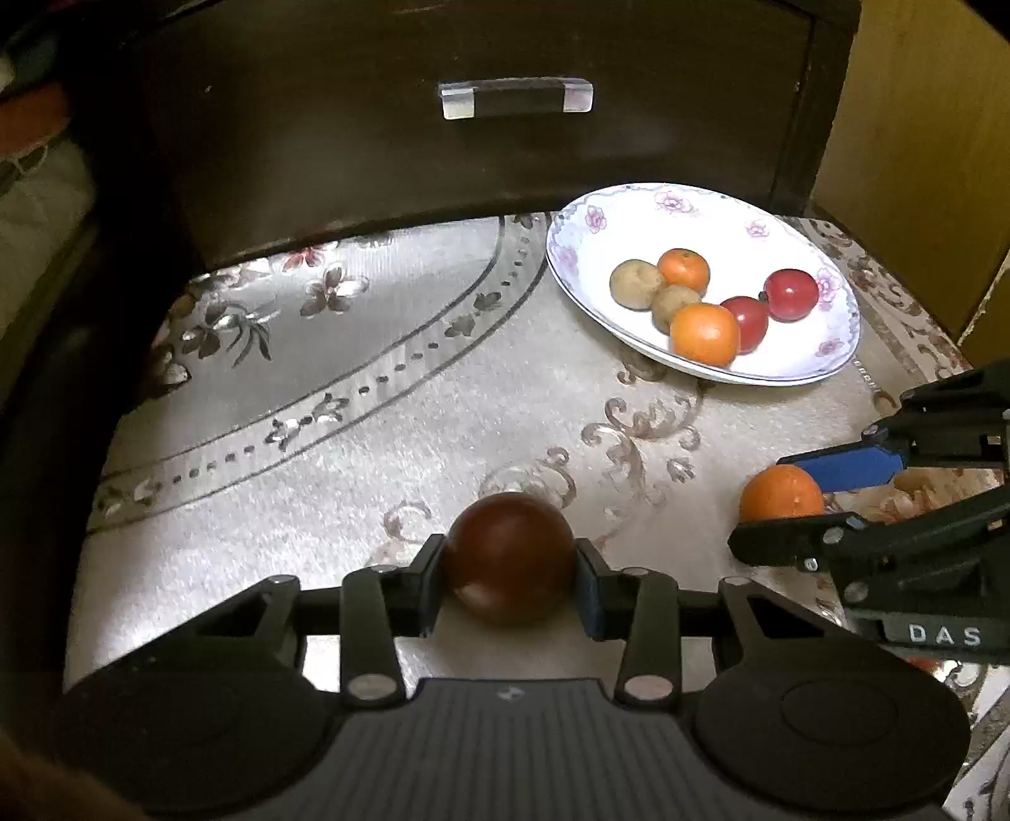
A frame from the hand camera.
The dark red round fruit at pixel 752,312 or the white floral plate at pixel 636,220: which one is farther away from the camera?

The white floral plate.

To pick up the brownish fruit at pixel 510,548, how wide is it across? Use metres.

0.038 metres.

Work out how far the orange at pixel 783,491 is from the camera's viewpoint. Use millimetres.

141 millimetres.

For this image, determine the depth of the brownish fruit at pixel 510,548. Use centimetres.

12.4 centimetres.

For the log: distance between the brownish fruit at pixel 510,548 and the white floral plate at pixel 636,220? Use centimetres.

23.6 centimetres.

